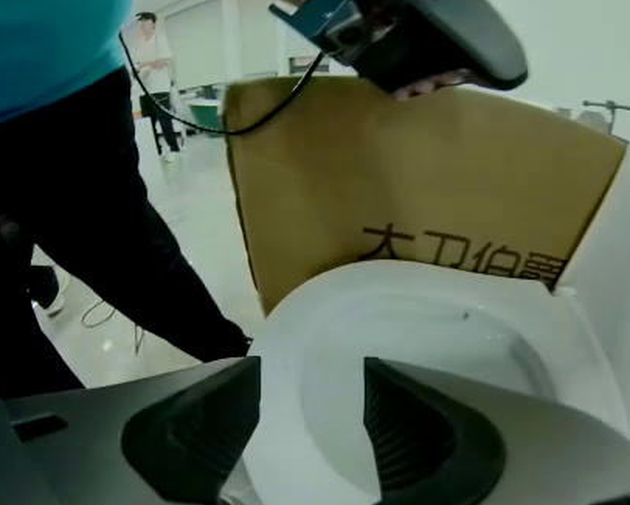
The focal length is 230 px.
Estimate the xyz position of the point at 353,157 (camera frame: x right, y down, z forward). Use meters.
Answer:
(0.051, -0.125, 0.295)

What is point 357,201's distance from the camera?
1.080 feet

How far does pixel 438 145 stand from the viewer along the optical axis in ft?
0.83

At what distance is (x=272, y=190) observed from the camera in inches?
14.23

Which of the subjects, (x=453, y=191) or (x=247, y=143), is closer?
(x=453, y=191)

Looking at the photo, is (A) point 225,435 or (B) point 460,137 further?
(B) point 460,137

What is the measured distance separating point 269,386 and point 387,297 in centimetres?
19.4

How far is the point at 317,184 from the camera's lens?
0.33 meters

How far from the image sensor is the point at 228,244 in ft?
3.46

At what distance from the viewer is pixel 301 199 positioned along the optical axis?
35.5 centimetres

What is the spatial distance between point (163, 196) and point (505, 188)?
194.2 cm

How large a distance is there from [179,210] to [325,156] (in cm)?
140.6

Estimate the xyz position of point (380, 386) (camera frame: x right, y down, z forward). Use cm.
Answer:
(2.4, 4.9, 7.8)

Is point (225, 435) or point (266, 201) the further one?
point (266, 201)

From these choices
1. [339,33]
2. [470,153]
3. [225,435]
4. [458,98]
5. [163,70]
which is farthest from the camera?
[163,70]

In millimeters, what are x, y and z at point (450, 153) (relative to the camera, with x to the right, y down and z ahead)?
(168, -121, 253)

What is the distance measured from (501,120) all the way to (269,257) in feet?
1.39

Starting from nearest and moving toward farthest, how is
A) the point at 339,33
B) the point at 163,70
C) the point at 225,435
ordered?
the point at 225,435
the point at 339,33
the point at 163,70

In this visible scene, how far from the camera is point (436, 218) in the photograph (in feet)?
1.01

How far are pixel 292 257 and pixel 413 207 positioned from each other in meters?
0.23

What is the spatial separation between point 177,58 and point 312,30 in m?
4.34

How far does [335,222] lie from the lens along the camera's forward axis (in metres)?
0.36

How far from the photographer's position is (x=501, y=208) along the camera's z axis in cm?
26.8
